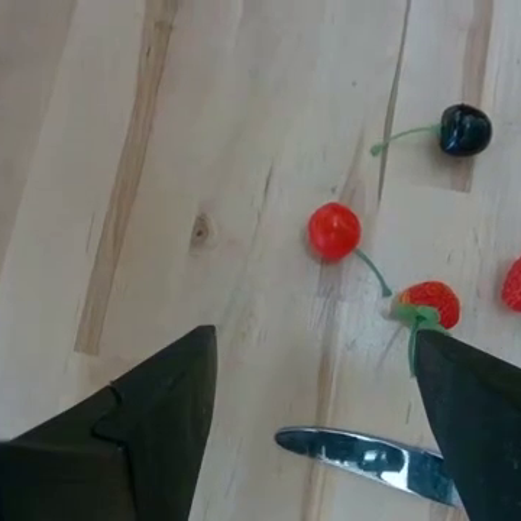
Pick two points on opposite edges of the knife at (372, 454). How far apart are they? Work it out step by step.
Actual size ≈ 1.8 cm
Edges: (365, 476), (378, 438)
Size in the image = √((378 - 365)² + (476 - 438)²) = 40 px
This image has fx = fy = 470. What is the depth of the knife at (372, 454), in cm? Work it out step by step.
Depth = focal length · actual size / size in the image = 470 · 1.8 / 40 = 21.1 cm
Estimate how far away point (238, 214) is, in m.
0.229
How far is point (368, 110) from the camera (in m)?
0.238
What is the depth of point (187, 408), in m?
0.081
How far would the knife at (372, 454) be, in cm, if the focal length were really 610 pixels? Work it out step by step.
Depth = focal length · actual size / size in the image = 610 · 1.8 / 40 = 27.4 cm
